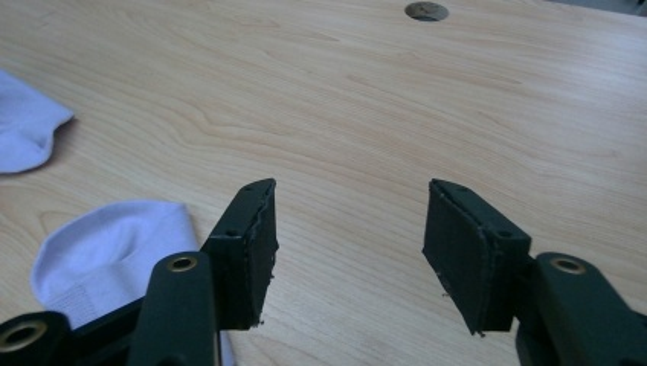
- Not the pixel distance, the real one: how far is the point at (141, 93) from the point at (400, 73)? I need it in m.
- ~0.232 meters.
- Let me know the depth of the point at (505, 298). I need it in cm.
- ~7.2 centimeters.
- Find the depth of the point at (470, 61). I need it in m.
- ~0.310 meters.
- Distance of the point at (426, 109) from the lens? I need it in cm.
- ~26.9 centimeters.
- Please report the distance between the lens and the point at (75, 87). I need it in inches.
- ~11.8 inches.
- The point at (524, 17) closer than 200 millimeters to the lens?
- No.
